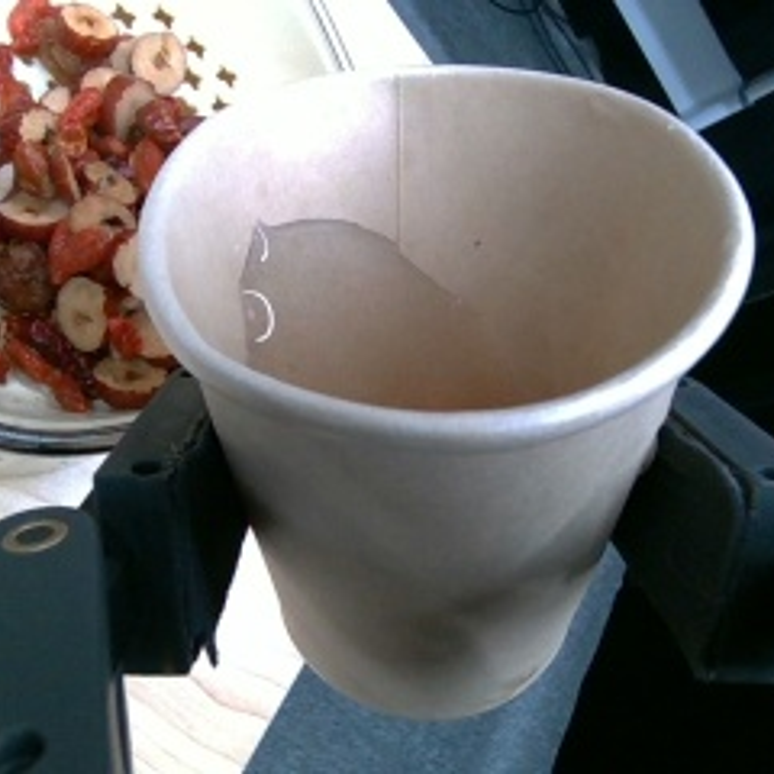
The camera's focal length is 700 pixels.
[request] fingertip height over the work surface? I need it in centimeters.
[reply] 18.0 centimeters
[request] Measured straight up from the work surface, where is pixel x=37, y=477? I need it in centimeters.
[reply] 0.0 centimeters
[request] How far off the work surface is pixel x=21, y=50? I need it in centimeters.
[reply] 10.0 centimeters
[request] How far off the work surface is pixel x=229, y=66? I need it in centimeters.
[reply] 9.6 centimeters
